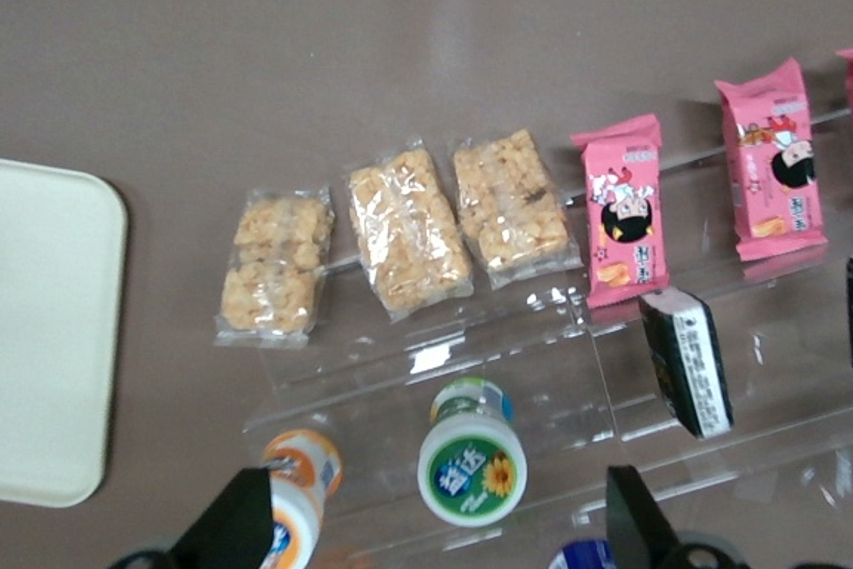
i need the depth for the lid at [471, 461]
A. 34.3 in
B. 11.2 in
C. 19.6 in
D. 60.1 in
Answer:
B.
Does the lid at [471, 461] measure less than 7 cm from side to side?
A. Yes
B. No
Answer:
A.
